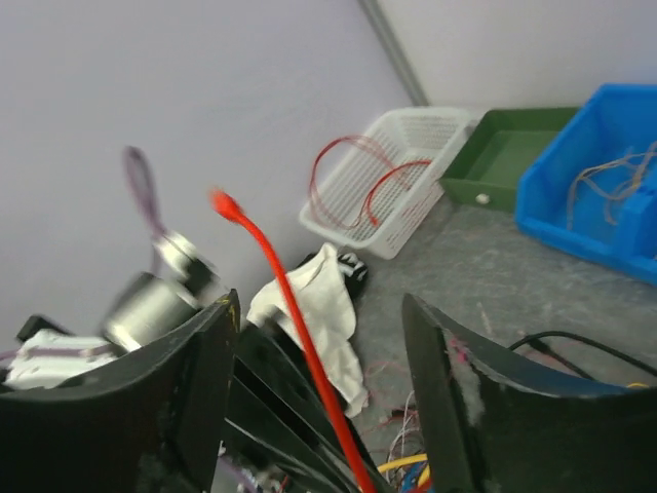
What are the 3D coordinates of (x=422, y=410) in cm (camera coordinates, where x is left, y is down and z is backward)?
(-2.9, 5.0, -12.2)

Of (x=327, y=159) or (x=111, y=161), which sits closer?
(x=111, y=161)

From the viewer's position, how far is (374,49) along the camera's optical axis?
887 mm

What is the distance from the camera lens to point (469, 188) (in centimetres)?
71.1

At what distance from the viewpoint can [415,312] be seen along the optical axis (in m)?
0.13

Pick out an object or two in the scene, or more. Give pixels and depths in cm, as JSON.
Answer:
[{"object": "white basket", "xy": [436, 127], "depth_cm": 85.2}]

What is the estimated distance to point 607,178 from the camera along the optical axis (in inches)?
24.40

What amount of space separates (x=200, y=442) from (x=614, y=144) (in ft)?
2.48

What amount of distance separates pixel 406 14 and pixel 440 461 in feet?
2.90

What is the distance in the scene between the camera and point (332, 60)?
0.84 meters

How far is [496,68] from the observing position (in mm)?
762

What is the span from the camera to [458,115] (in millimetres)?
776

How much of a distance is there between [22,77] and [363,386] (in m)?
0.70

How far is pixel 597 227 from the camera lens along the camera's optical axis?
0.58m

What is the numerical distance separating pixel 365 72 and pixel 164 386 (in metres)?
0.92

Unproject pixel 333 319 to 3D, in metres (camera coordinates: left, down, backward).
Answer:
(-0.012, 0.135, -0.751)

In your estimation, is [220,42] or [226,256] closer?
[220,42]

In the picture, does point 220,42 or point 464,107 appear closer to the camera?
point 220,42
